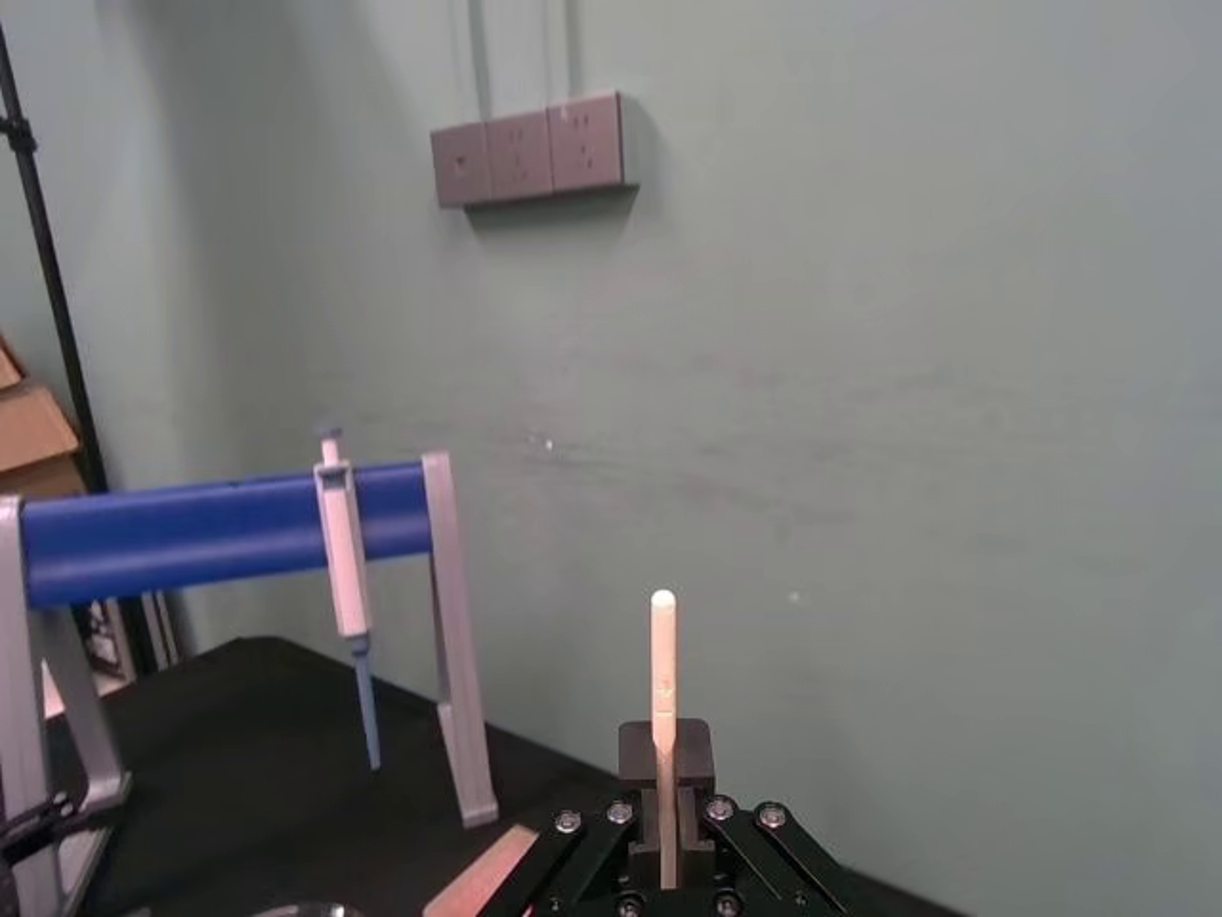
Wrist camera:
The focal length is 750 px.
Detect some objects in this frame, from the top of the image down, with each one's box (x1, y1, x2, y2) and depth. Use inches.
pink electrical socket: [548, 94, 636, 191]; 30.2 in
pink electrical socket: [485, 111, 552, 201]; 32.2 in
pink electrical socket: [432, 122, 493, 208]; 33.8 in
cardboard box: [0, 336, 25, 390]; 59.9 in
cardboard box: [0, 382, 86, 499]; 60.0 in

